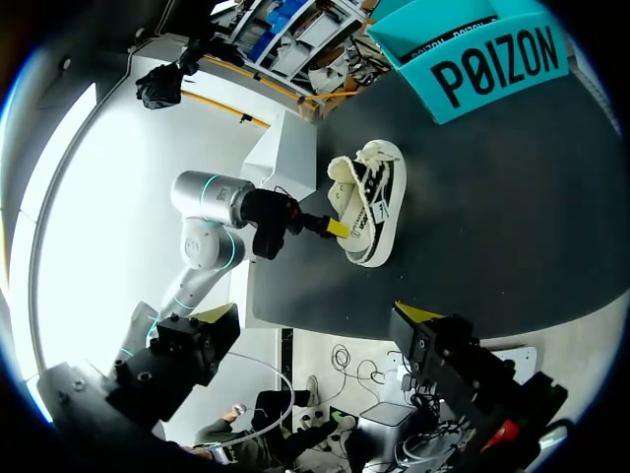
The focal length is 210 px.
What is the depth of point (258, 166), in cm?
88.5
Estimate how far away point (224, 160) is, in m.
1.694
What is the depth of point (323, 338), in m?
1.452
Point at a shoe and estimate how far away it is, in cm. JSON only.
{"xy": [366, 202], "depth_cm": 31.5}
